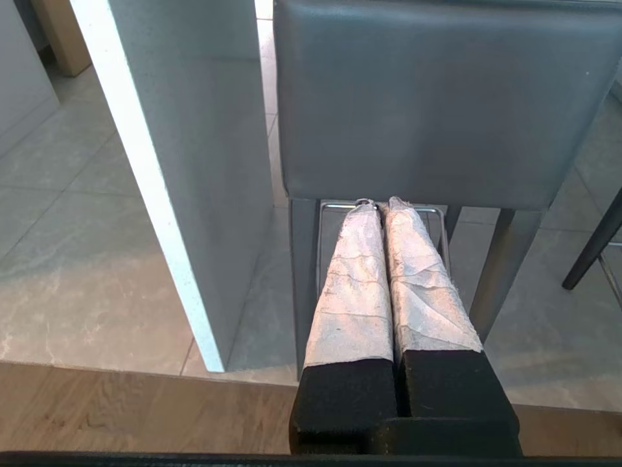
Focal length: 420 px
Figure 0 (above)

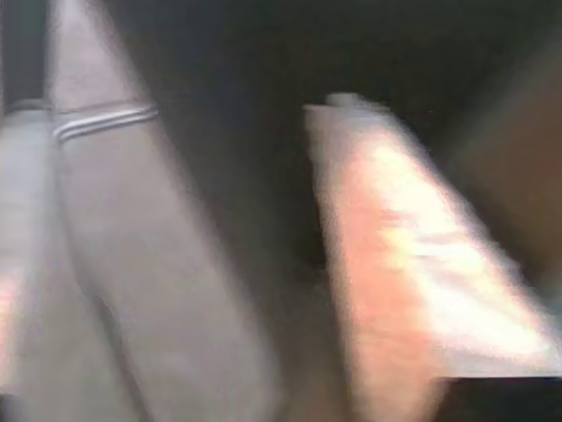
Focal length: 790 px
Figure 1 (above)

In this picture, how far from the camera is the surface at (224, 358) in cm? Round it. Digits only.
79
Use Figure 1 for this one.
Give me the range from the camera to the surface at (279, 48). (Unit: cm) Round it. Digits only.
26
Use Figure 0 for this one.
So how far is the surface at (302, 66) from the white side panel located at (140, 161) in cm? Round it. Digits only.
25
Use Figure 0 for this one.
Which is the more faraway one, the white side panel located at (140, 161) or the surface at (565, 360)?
surface at (565, 360)
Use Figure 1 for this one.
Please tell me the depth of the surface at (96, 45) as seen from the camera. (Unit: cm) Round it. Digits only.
97
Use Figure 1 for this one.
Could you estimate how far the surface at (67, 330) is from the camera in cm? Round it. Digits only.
76
